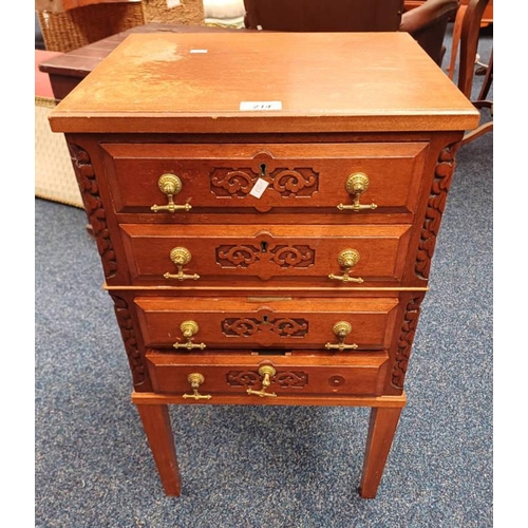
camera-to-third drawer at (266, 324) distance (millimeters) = 1068
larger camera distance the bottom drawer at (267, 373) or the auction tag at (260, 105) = bottom drawer
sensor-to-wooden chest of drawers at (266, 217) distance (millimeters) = 969
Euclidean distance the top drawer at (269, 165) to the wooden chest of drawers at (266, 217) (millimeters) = 76
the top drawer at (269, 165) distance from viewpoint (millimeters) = 926
